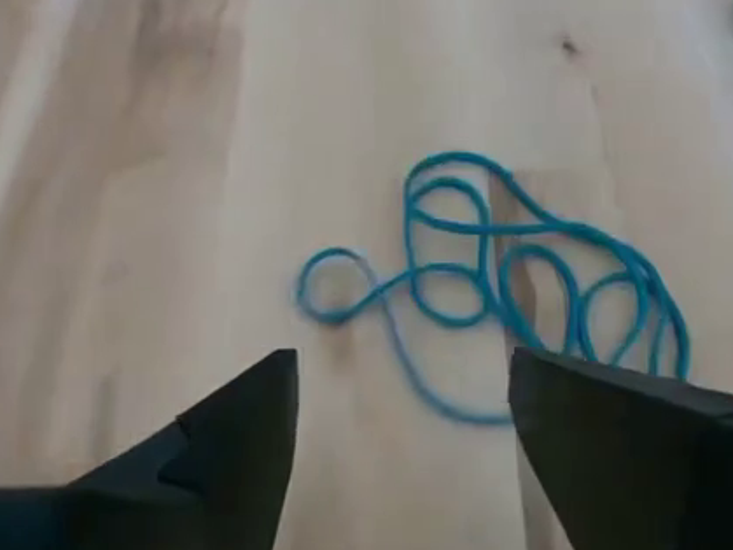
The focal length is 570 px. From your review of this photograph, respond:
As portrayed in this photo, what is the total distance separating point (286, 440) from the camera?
0.297 ft

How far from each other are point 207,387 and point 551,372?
0.106 metres

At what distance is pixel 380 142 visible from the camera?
20.0cm

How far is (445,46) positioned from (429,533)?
0.172 m

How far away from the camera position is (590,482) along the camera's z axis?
7.9 cm

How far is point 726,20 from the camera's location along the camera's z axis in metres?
0.226

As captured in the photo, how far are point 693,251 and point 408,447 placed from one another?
0.367ft

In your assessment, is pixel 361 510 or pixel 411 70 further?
pixel 411 70

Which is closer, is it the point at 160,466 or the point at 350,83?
the point at 160,466

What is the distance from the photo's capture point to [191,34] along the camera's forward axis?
222mm

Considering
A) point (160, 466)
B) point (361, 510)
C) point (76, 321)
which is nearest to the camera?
point (160, 466)

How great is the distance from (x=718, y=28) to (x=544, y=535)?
7.99 inches

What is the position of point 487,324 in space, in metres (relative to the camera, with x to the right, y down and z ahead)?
(0.036, 0.015, 0.173)

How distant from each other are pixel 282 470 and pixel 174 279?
106 mm

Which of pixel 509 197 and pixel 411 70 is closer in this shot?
pixel 509 197

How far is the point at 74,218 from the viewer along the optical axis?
0.613ft

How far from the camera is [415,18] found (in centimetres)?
22.5

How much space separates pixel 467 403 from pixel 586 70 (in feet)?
0.446

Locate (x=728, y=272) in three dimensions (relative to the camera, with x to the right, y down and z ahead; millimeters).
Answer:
(114, -1, 181)

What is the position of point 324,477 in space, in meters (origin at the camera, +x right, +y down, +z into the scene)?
(-0.012, 0.055, 0.155)

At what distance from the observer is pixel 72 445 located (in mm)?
157

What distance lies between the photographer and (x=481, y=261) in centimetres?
18.1

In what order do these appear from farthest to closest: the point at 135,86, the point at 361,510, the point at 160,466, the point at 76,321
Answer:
the point at 135,86 → the point at 76,321 → the point at 361,510 → the point at 160,466
